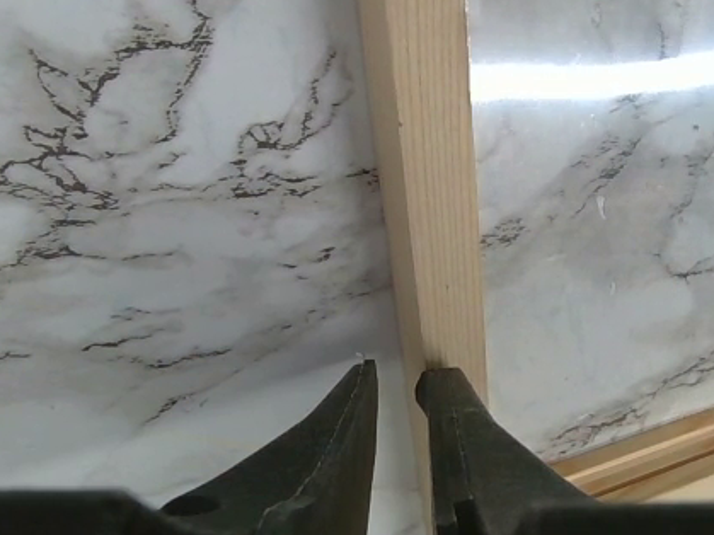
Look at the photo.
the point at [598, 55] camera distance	148mm.
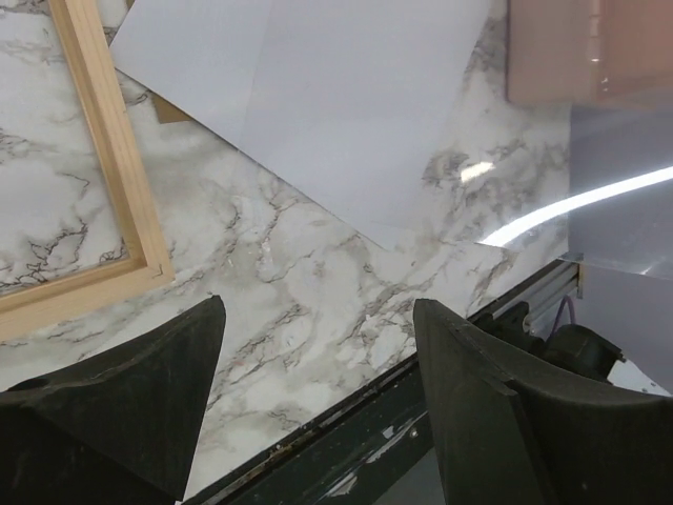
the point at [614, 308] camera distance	738mm.
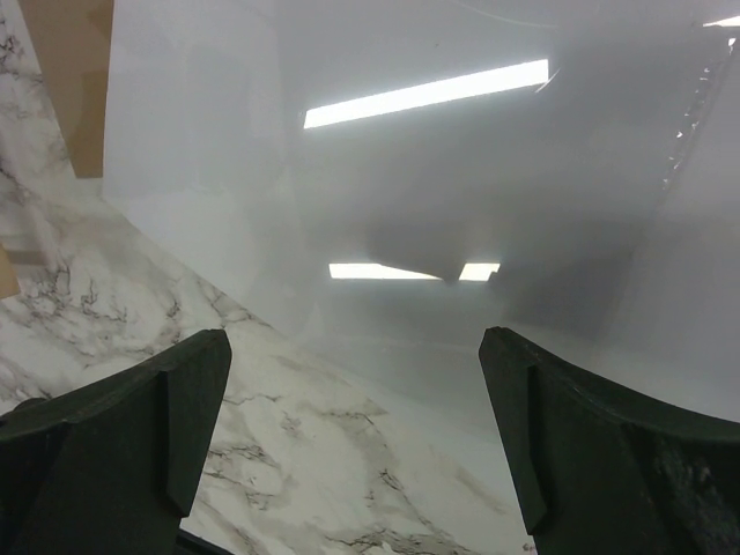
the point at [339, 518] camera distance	260mm.
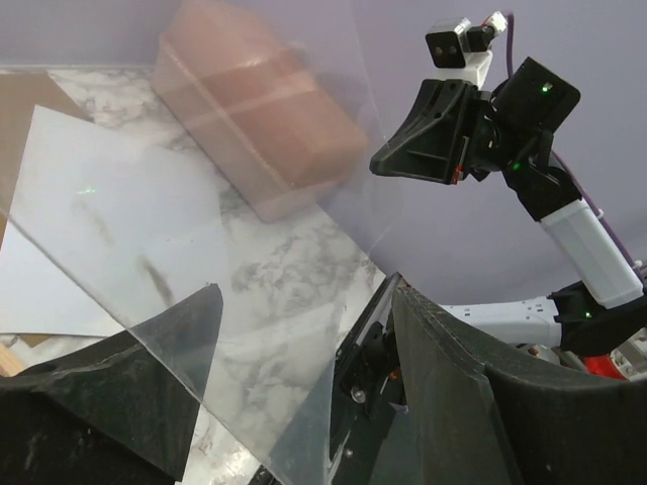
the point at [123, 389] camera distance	75mm.
